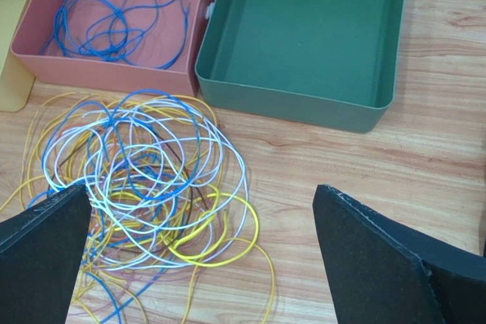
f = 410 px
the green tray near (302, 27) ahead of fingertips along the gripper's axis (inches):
13
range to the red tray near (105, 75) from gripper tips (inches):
12
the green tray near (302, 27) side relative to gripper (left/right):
right
